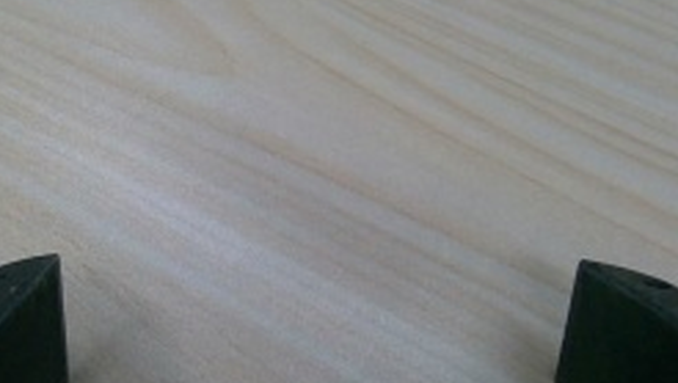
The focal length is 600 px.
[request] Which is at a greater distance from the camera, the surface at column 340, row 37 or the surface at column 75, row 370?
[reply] the surface at column 340, row 37
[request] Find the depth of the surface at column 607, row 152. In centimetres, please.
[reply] 13.5 cm
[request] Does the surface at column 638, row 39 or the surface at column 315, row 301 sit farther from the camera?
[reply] the surface at column 638, row 39
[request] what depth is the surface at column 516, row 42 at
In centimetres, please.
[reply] 15.1 cm
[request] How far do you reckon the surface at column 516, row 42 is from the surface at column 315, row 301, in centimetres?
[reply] 8.3 cm
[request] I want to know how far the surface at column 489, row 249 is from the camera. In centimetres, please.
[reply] 11.9 cm
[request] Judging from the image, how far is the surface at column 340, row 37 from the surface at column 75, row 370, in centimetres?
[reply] 9.5 cm
